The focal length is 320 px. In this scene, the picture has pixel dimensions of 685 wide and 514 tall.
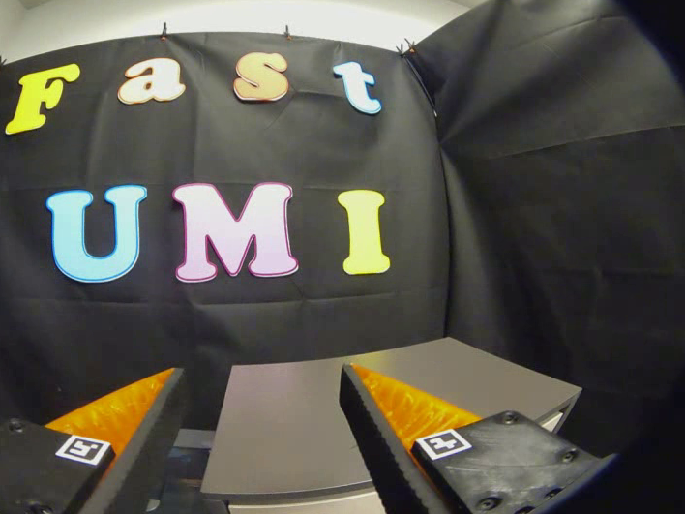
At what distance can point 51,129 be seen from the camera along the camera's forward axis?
0.64 metres

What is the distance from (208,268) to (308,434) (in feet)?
2.30

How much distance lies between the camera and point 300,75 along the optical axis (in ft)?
3.28

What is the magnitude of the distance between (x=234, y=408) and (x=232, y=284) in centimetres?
60.5

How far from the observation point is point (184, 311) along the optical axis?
2.665 feet

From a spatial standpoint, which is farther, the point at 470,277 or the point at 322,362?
the point at 470,277

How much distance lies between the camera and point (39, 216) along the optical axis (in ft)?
2.08

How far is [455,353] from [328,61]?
1.23m

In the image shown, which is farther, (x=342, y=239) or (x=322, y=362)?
(x=342, y=239)

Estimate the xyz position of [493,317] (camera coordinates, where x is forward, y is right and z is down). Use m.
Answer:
(0.957, 0.515, 0.226)

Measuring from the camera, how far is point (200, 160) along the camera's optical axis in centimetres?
85.8

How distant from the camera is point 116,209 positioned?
75.1 cm

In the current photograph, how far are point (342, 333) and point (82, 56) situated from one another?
1554mm

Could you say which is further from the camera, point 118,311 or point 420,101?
point 420,101

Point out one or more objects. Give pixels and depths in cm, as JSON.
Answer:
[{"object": "washing machine", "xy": [305, 442], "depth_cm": 25.2}]

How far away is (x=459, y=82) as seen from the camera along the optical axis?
37.52 inches

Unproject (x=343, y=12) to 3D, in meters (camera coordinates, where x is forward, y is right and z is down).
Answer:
(1.120, 0.117, -1.368)

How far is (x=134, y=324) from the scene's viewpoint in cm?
75.0
